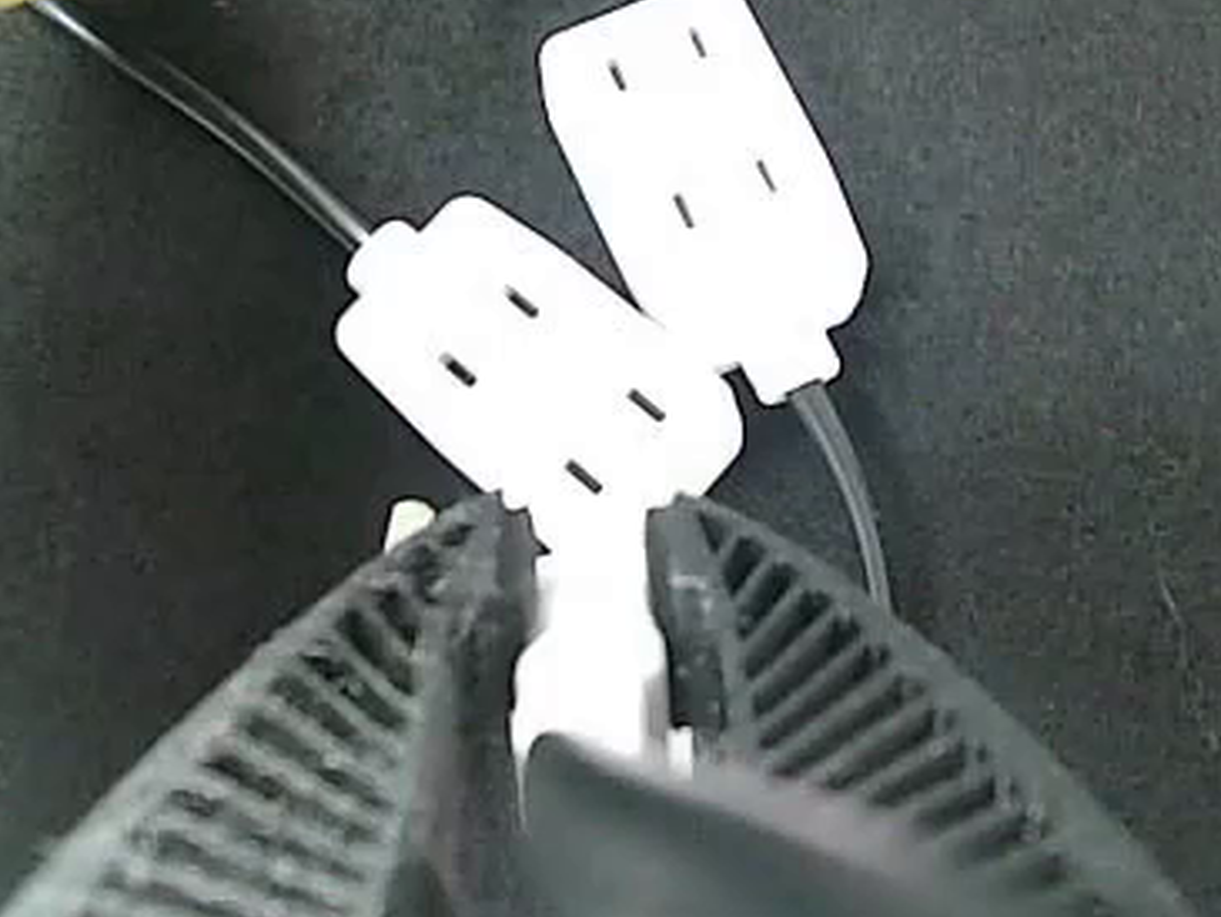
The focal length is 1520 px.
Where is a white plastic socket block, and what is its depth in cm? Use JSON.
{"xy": [687, 135], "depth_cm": 19.7}
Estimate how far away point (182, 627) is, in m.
0.201
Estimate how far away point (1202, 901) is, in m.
0.188
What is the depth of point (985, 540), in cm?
20.0
